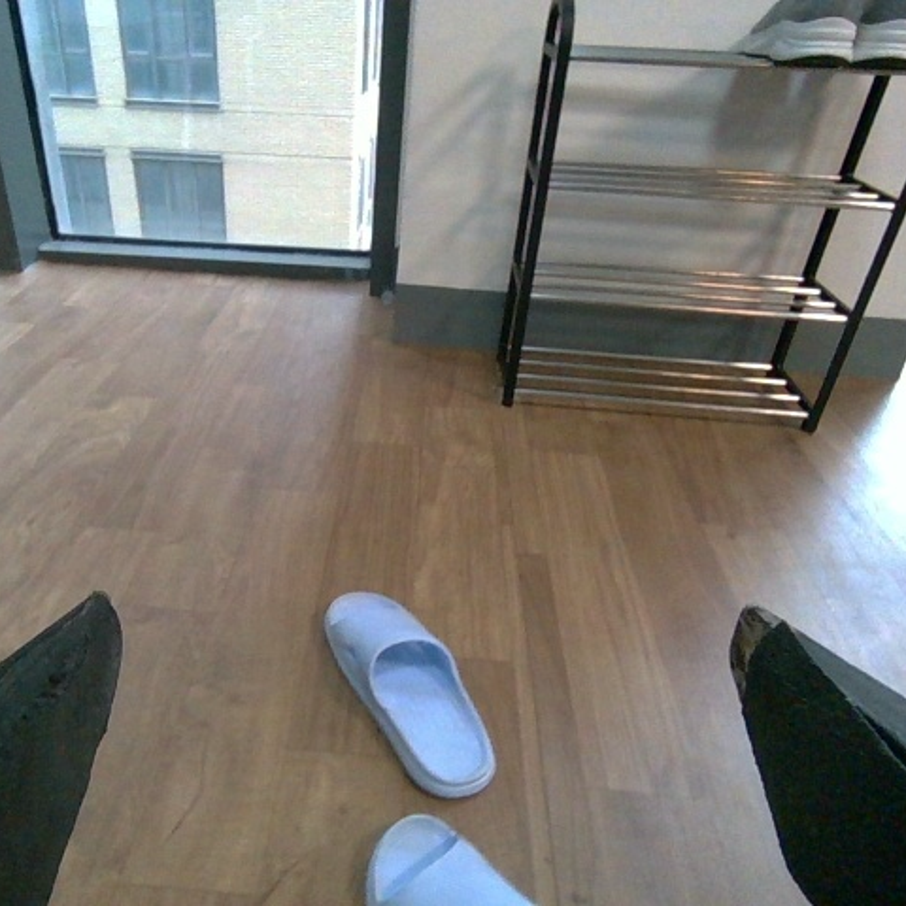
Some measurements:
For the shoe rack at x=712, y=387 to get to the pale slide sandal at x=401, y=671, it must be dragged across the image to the left.
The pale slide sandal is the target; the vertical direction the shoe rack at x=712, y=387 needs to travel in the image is down.
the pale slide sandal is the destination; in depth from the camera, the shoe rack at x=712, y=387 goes closer
